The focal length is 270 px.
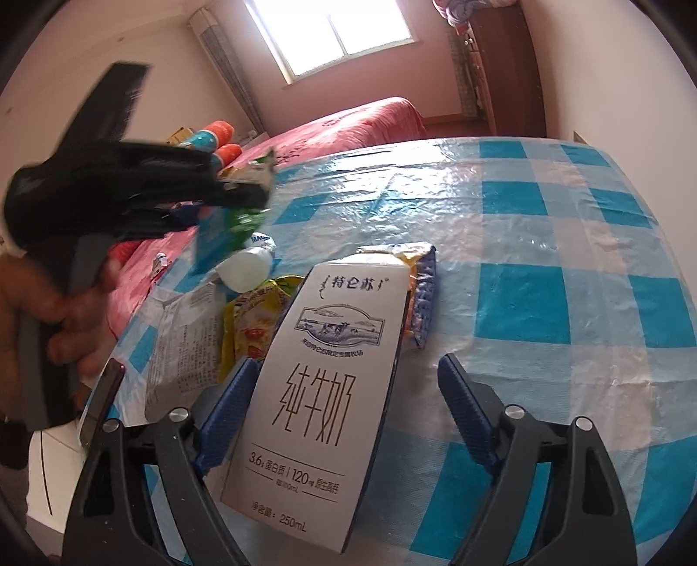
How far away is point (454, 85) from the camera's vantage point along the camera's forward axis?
177.2cm

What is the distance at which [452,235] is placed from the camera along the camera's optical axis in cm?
18.6

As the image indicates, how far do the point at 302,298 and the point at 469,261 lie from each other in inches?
4.39

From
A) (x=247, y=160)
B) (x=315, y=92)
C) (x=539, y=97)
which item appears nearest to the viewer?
(x=539, y=97)

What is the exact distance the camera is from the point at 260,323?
0.516ft

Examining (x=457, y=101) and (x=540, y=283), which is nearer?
(x=540, y=283)

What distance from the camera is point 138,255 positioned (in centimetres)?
121.0

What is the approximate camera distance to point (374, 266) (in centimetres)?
12.3

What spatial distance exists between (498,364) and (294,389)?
9.7 centimetres

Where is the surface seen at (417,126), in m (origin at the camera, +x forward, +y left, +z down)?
(1.373, -0.401, -0.975)

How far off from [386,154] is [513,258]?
25.0 centimetres

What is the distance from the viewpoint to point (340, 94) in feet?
7.211

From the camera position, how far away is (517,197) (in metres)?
0.189

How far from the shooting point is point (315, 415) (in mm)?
87

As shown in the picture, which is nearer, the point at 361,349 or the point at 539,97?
the point at 361,349

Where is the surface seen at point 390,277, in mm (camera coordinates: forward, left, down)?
(118, -17, -5)

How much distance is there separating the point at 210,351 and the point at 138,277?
1077mm

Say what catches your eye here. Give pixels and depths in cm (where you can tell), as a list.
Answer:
- phone [98,405]
- white bottle [244,266]
- crumpled printed sheet [183,344]: 17.8 cm
- yellow wrapper [253,322]: 15.7 cm
- white milk carton [323,414]: 8.7 cm
- yellow-blue packet [421,296]: 14.8 cm
